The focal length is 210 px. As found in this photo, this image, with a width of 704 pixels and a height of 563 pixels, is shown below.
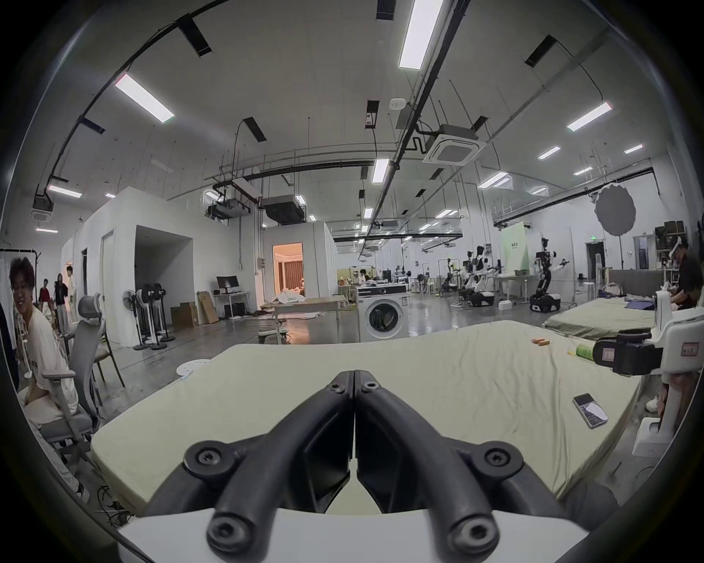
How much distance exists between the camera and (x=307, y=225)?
7.24m

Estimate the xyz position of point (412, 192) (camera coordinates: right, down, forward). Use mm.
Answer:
(2674, -4011, 8546)

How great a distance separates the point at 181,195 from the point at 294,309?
8048 mm

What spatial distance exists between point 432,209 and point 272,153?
270.15 inches

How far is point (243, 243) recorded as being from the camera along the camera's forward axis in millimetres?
6427

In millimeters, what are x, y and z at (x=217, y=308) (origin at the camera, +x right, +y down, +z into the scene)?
(-4008, 790, 5333)

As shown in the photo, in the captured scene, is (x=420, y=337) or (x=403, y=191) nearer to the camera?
(x=420, y=337)

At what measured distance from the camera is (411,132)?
315.0 centimetres

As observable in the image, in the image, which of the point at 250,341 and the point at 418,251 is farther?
the point at 418,251

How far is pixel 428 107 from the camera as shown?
386.5 cm

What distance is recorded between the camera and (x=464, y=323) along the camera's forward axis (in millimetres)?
3454

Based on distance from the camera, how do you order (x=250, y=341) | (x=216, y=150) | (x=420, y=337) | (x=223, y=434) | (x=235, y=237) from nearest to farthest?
(x=223, y=434)
(x=420, y=337)
(x=250, y=341)
(x=216, y=150)
(x=235, y=237)

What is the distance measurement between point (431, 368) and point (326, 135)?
259.37 inches

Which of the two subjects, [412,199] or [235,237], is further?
[412,199]

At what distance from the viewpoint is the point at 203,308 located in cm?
460.3

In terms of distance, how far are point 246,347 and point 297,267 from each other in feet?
21.53

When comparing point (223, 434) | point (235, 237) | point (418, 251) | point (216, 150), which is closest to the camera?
point (223, 434)

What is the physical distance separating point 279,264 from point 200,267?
3.15m

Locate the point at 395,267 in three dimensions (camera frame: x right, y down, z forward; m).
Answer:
(1.779, -0.585, 8.449)

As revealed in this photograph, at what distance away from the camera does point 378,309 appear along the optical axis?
8.087 ft

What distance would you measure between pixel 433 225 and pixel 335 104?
6300 mm

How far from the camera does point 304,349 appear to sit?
1146 millimetres

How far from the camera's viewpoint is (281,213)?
6135 mm
